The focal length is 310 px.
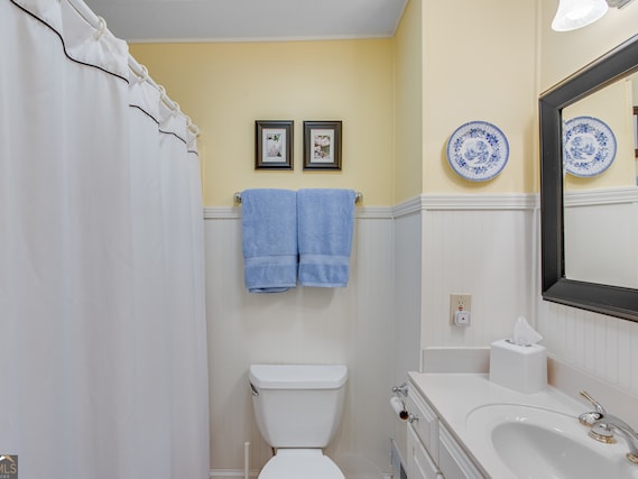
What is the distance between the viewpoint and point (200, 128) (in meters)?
1.58

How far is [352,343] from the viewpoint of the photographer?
1.58m

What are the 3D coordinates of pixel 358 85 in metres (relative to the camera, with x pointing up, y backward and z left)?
(0.79, -1.58, -0.20)

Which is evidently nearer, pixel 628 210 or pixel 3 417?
pixel 3 417

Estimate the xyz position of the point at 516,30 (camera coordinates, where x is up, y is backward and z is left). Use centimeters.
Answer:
(78, -119, -74)

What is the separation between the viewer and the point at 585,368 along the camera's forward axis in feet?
3.23

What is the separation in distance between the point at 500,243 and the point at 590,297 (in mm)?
318

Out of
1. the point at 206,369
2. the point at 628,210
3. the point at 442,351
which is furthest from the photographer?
the point at 206,369

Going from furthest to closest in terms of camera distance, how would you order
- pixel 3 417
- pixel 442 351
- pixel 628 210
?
pixel 442 351 → pixel 628 210 → pixel 3 417

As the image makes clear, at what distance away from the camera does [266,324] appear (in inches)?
62.1

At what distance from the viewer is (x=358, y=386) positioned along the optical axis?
1.58 m

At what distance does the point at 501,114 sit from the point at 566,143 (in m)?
0.24

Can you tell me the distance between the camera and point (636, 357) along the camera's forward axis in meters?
0.84

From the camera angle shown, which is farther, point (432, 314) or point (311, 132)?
point (311, 132)

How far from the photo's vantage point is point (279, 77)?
157cm

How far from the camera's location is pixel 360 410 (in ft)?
5.19

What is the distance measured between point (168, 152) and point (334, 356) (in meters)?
1.22

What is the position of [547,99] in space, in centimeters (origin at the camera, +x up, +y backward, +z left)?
(48, -110, -79)

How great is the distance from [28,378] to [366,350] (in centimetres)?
133

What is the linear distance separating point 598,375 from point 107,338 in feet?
4.52

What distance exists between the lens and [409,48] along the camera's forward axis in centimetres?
134

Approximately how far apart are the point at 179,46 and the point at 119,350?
1542 millimetres

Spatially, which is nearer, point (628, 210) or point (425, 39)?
point (628, 210)
